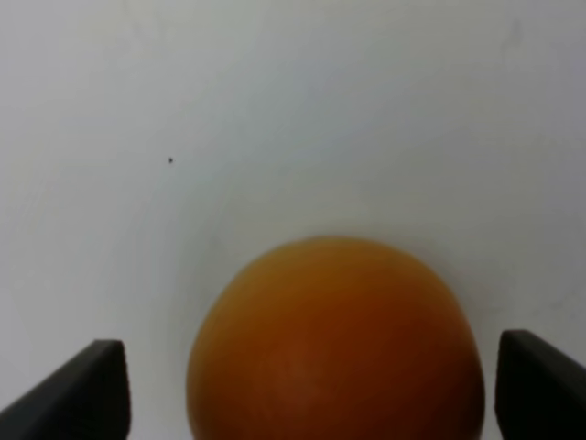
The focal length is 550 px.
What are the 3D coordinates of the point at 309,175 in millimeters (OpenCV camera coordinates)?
(4, -12, 139)

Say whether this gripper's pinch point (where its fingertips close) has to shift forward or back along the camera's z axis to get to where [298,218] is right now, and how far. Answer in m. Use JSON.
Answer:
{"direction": "forward", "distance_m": 0.022}

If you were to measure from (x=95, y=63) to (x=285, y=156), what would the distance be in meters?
0.05

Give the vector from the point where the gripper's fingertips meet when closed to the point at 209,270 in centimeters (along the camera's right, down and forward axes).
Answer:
(-2.7, -1.8, 2.8)

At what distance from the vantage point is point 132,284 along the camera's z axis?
15.0cm

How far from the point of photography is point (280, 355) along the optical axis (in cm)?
10.5

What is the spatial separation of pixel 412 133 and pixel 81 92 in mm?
82

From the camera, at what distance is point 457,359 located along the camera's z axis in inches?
4.33

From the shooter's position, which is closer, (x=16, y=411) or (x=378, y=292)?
(x=16, y=411)

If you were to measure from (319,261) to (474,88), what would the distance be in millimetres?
56

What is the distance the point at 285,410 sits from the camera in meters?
0.10

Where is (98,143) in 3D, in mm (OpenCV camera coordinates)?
(-49, -20, 140)

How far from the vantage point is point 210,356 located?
0.12m

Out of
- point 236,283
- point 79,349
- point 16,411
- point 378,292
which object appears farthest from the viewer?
point 79,349

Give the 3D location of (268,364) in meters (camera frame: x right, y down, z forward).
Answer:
(-0.004, 0.027, 0.105)

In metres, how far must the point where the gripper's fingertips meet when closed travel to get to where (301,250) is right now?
0.03

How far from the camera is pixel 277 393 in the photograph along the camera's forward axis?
0.10 m

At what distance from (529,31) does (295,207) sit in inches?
2.66

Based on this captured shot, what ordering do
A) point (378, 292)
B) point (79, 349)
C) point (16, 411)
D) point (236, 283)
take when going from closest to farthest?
1. point (16, 411)
2. point (378, 292)
3. point (236, 283)
4. point (79, 349)

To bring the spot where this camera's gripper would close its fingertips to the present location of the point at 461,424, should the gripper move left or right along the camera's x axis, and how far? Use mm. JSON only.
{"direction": "right", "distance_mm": 28}

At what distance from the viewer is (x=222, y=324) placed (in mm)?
119

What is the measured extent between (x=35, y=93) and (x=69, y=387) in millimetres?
78

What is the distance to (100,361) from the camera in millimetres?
104

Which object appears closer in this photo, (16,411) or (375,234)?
(16,411)

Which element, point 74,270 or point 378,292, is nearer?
point 378,292

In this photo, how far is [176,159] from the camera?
0.460 ft

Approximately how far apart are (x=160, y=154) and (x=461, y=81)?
75 millimetres
